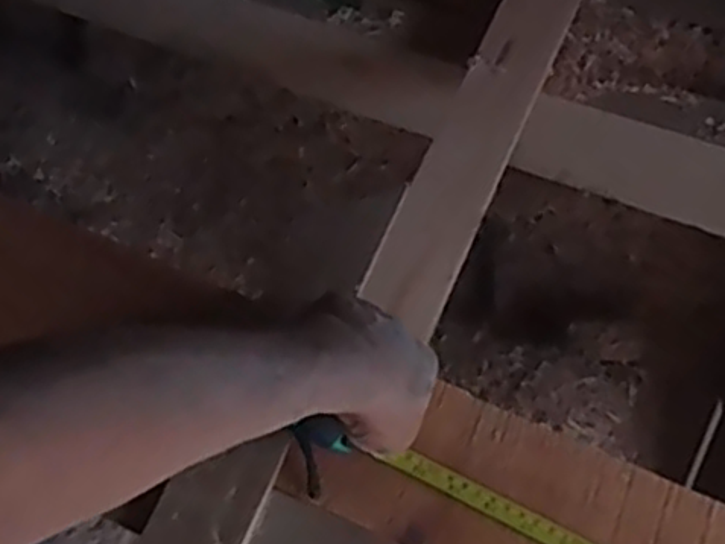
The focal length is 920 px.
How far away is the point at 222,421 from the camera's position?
0.424m

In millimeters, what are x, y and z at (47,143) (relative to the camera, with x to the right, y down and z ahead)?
(-501, -204, 1434)

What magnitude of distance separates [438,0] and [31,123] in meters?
0.838

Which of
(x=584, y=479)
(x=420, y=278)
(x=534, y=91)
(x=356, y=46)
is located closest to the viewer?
(x=584, y=479)

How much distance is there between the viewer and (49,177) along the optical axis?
141.7 centimetres

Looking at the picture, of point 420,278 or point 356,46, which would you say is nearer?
point 420,278

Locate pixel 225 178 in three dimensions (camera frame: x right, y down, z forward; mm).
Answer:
(-220, -149, 1447)

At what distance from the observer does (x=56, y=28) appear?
145.4 cm

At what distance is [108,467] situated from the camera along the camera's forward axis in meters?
0.376

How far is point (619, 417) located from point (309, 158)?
1.962 feet

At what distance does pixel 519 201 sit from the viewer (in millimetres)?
1374

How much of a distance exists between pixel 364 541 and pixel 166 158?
962mm

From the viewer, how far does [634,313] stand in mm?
1371

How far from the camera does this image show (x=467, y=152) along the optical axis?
2.456ft

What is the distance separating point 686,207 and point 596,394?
0.418 meters

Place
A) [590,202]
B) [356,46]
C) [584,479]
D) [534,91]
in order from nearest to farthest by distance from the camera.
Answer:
[584,479] < [534,91] < [356,46] < [590,202]

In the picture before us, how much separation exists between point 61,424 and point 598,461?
1.266ft

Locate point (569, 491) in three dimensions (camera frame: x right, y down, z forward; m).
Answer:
(0.131, 0.140, 0.602)

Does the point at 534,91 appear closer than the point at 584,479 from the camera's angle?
No

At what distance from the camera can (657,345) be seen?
4.487 feet

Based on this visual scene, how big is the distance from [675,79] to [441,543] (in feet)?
1.702

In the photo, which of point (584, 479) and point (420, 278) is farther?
point (420, 278)

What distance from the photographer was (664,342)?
136.4 centimetres
